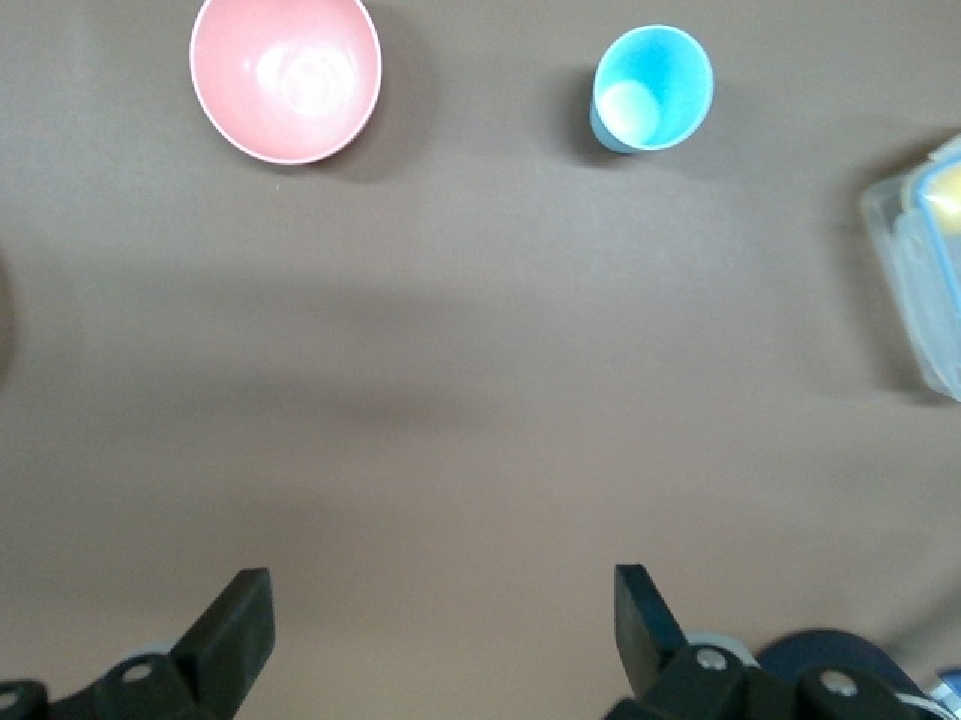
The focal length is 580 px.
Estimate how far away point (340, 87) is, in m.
0.448
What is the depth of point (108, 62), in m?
0.455
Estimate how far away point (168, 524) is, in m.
0.526
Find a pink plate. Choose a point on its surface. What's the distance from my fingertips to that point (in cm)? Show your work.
Where the fingertips would meet: pixel (446, 573), depth ~ 16.4 cm
Pink plate: pixel (286, 71), depth ~ 44.6 cm
Ahead = object depth - fingertip depth = 44.6 - 16.4 = 28.2 cm
Right of the fingertips ~ -14.3 cm
Down from the fingertips ~ -28.5 cm
Total distance = sqrt(ahead**2 + right**2 + down**2) = sqrt(28.2**2 + (-14.3)**2 + (-28.5)**2) = 42.6 cm
